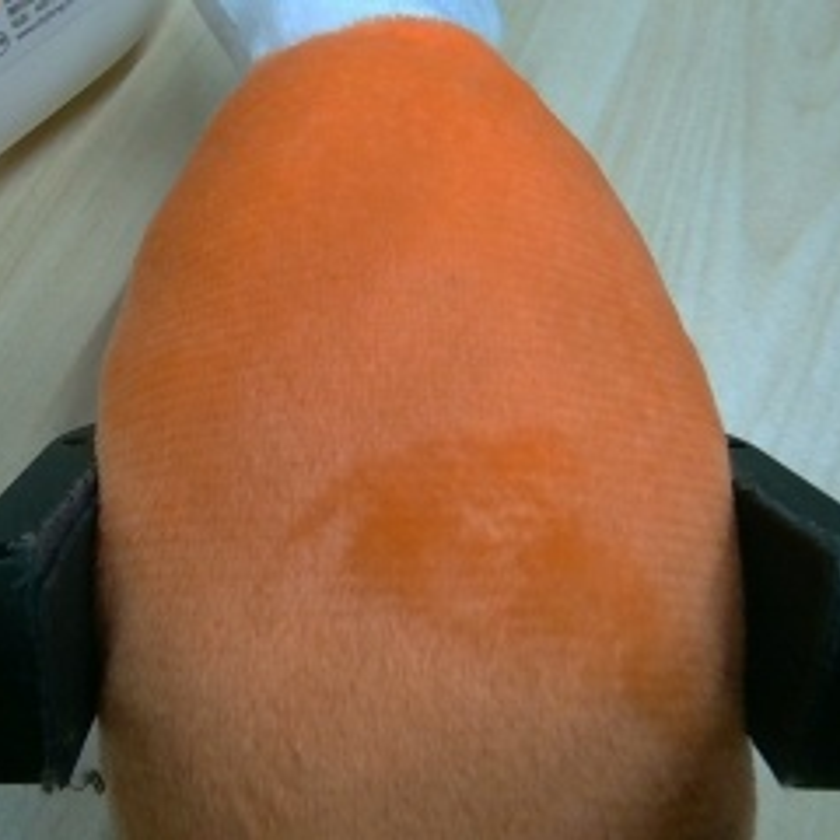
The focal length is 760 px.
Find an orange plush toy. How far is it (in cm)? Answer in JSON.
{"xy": [407, 456], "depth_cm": 5.9}
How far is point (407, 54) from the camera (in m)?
0.081
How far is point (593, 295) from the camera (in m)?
0.068
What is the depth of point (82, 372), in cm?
12.4
